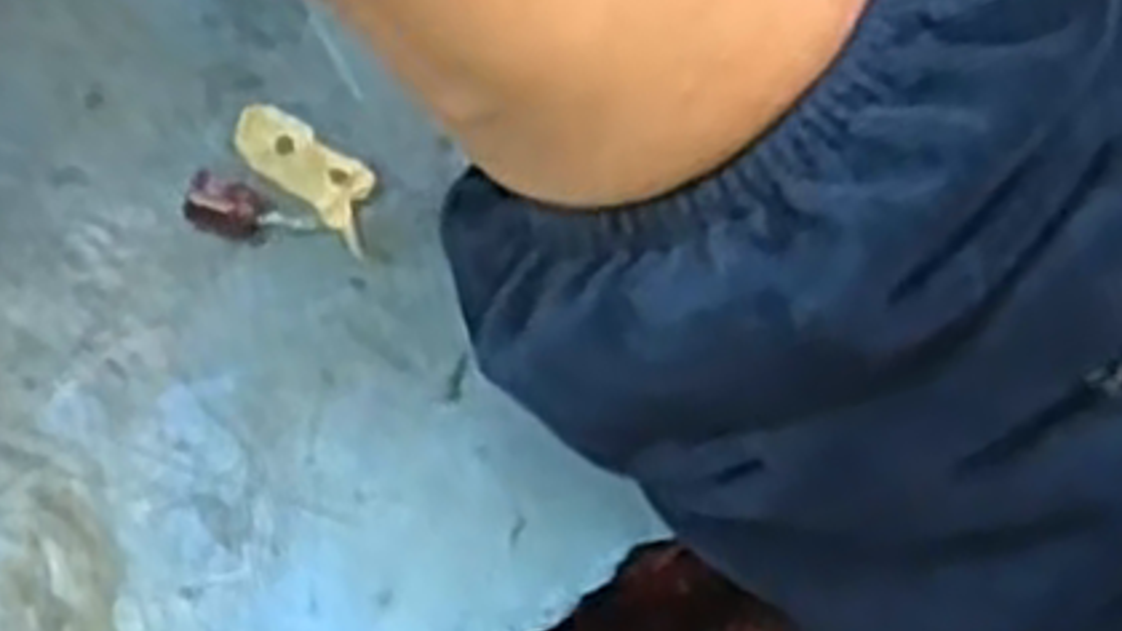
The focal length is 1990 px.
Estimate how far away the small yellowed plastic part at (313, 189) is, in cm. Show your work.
Edges: (237, 118), (364, 212)
Physical span ≈ 2.9 cm
Apparent span = √((364 − 237)² + (212 − 118)²) = 158 px
Depth = focal length × physical span / apparent span = 1990 × 2.9 / 158 = 36.5 cm
